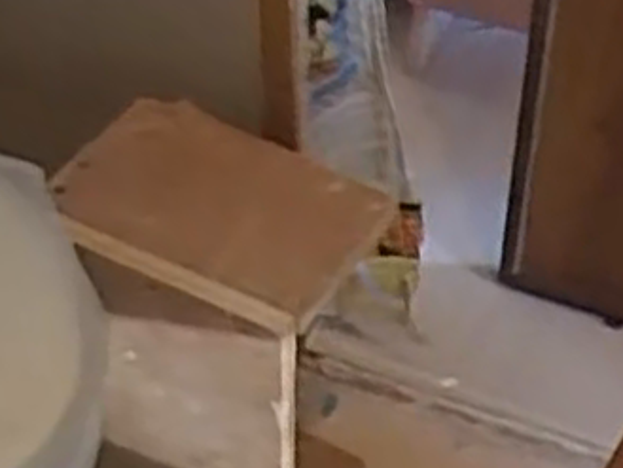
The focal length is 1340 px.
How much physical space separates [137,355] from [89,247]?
0.336 feet

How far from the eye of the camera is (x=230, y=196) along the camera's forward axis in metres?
0.996

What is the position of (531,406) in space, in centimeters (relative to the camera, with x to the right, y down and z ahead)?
(22.1, 17.4, 133.1)

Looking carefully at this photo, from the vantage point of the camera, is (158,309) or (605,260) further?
(605,260)

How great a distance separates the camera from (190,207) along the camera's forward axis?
998 mm

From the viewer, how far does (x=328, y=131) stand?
120.1cm

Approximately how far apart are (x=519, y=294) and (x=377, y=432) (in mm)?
211

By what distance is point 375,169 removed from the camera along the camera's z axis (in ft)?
4.150

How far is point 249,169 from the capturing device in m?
1.014

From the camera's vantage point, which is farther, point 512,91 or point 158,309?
point 512,91

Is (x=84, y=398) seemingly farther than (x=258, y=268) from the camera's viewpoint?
No

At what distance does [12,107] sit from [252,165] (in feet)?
1.488

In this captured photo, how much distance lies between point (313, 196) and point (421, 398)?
1.314 ft

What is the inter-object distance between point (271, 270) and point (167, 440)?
0.727 ft

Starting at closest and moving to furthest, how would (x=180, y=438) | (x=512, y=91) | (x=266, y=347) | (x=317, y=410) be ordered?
(x=266, y=347) < (x=180, y=438) < (x=317, y=410) < (x=512, y=91)

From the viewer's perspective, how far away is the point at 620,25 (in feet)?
3.687

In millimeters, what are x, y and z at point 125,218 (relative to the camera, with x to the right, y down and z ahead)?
(-136, -11, 999)

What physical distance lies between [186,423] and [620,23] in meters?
0.492

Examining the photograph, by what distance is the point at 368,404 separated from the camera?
4.422 ft

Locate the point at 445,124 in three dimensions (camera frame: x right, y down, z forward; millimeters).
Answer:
(180, -147, 1777)

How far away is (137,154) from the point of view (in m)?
1.037

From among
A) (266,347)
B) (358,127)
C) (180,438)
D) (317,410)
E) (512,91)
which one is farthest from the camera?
(512,91)

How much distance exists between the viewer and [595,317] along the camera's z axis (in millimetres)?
1380
